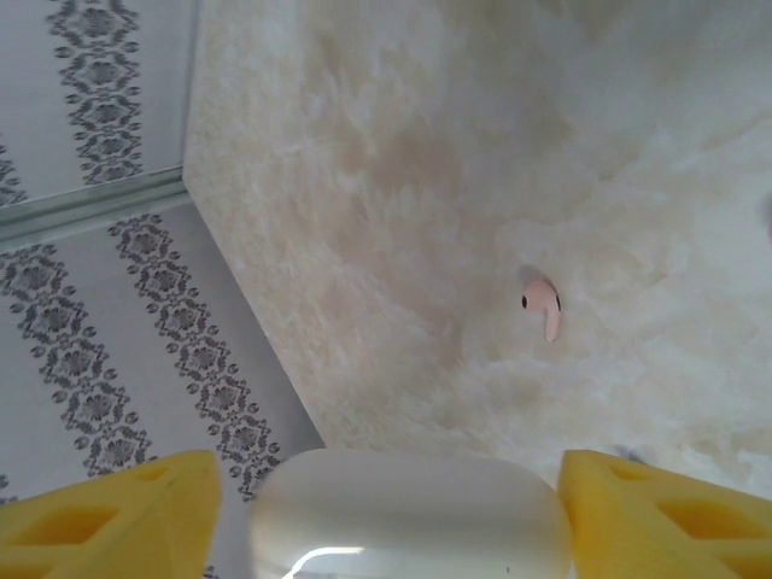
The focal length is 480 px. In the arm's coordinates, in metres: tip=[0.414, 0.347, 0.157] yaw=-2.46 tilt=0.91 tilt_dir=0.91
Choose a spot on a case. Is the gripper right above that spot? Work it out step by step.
Case: at (410, 520)
Spot straight below the gripper: (389, 473)
Offset right in the picture ≈ 0.014 m
Offset up in the picture ≈ 0.011 m (measured in the arm's xy plane; from this camera angle, the point appears below the landing spot)
Picture right, in the arm's axes = (cos(yaw), sin(yaw)) = (cos(-2.46), sin(-2.46)) = (-0.777, -0.630)
Picture up, in the arm's axes = (-sin(yaw), cos(yaw)) = (0.630, -0.777)
Move = offset right × picture right + offset up × picture up = 0.014 × (-0.777, -0.630) + 0.011 × (0.630, -0.777) = (-0.004, -0.017) m
Goal = tip + move = (0.414, 0.347) + (-0.004, -0.017) = (0.410, 0.330) m
Length of the move = √((-0.004)² + (-0.017)²) = 0.017 m
Lined up (within 0.02 m)? 0.017 < 0.02, so yes
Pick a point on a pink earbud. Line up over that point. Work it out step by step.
Pink earbud: at (544, 304)
Spot straight below the gripper: (389, 473)
Offset right in the picture ≈ -0.050 m (measured in the arm's xy plane; from this camera angle, the point appears right of the landing spot)
Offset up in the picture ≈ -0.054 m (measured in the arm's xy plane; from this camera angle, the point appears above the landing spot)
Picture right, in the arm's axes = (cos(yaw), sin(yaw)) = (cos(-2.46), sin(-2.46)) = (-0.777, -0.630)
Picture up, in the arm's axes = (-sin(yaw), cos(yaw)) = (0.630, -0.777)
Move = offset right × picture right + offset up × picture up = -0.050 × (-0.777, -0.630) + (-0.054) × (0.630, -0.777) = (0.005, 0.073) m
Goal = tip + move = (0.414, 0.347) + (0.005, 0.073) = (0.419, 0.420) m
Length of the move = √(0.005² + 0.073²) = 0.073 m
Lined up already (within 0.02 m)? 0.073 ≥ 0.02, so no
